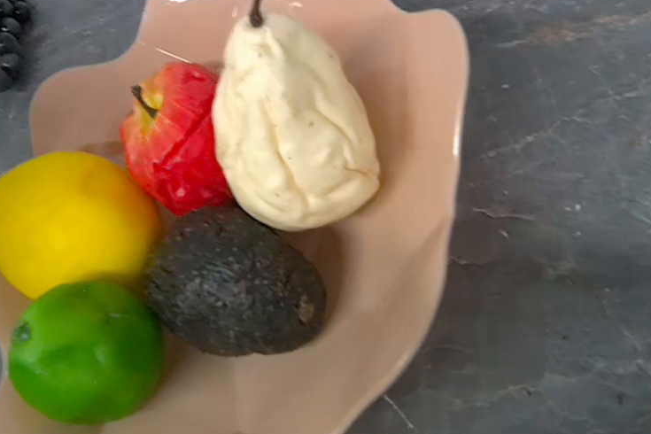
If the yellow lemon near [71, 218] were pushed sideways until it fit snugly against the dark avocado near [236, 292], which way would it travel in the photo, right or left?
right
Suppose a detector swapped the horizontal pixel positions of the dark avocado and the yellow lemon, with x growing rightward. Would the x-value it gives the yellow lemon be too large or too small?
too large
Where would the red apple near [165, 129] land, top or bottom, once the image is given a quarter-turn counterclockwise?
bottom
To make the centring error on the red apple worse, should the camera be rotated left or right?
right
